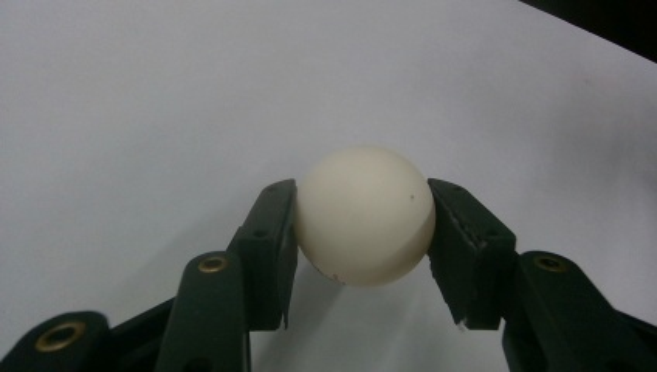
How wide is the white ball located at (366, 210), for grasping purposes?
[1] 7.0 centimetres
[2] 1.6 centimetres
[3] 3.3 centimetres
3
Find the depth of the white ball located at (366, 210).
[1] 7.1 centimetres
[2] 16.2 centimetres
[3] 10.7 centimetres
1
